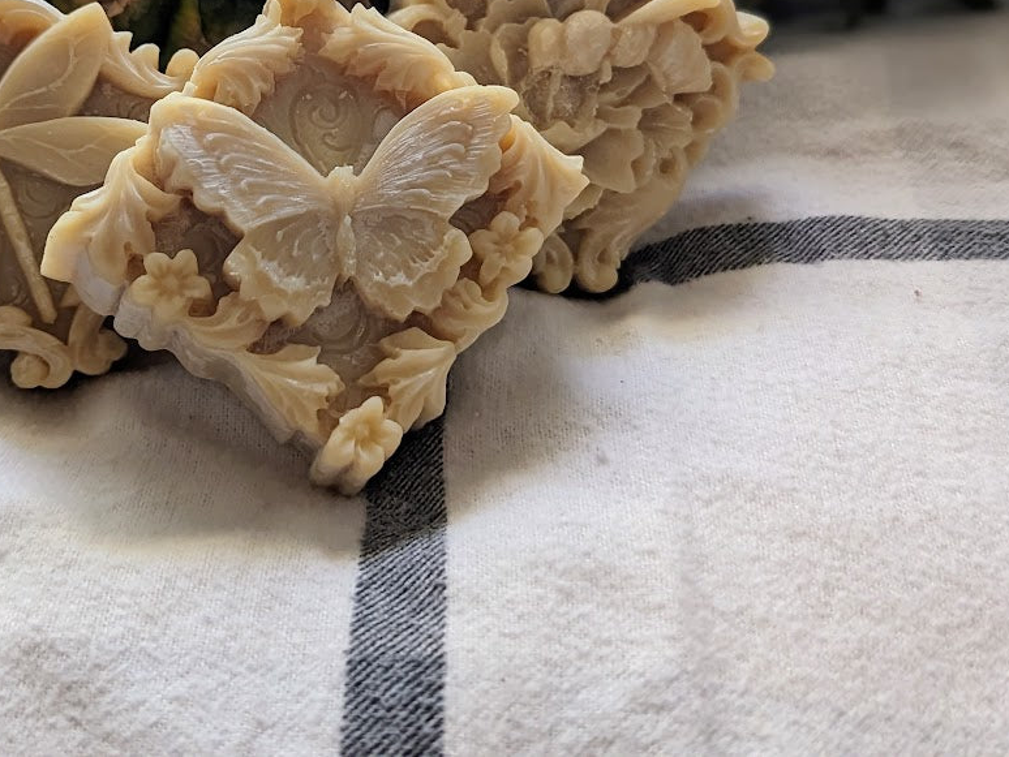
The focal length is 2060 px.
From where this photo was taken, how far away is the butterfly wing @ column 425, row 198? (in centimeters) Maybe 29.1 centimeters.
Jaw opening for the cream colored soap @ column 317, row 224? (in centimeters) Around 6.7 centimeters across.
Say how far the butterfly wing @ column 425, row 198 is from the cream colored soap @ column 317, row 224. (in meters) approx 0.016 meters
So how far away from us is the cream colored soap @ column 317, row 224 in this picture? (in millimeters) Its depth is about 288 millimeters.
